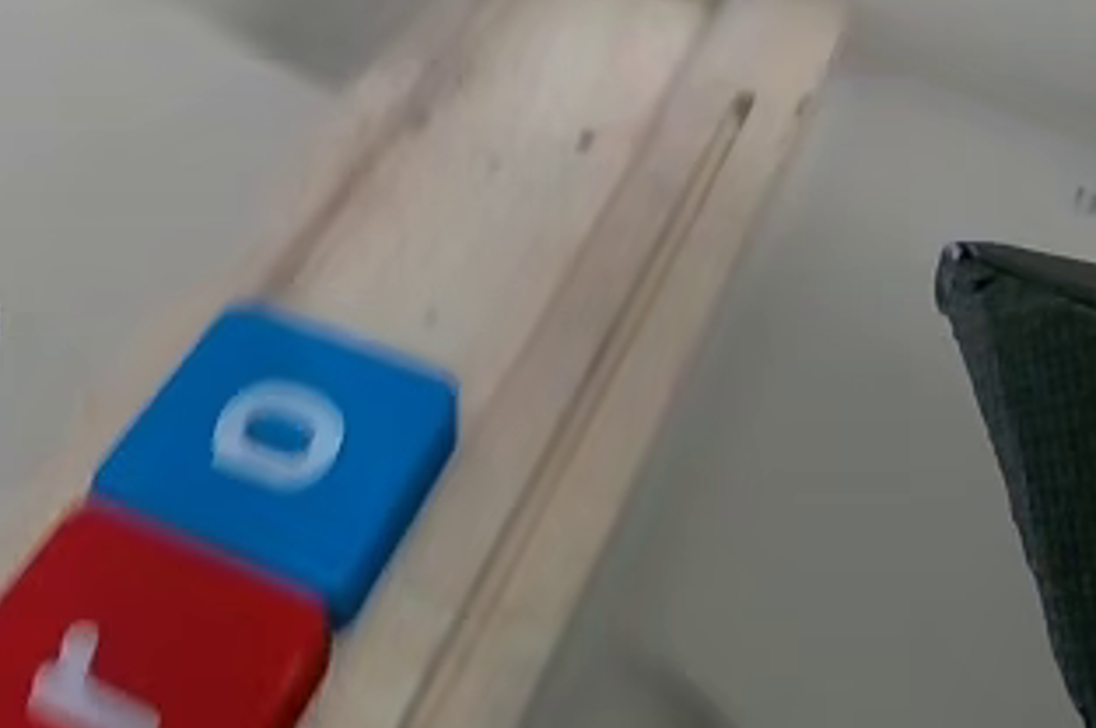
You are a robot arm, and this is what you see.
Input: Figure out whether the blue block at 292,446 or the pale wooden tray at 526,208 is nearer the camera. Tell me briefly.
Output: The blue block is closest.
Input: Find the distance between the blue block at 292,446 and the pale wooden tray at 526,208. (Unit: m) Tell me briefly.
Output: It comes to 0.054 m.
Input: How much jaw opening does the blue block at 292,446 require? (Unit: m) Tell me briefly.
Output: Probably around 0.032 m.
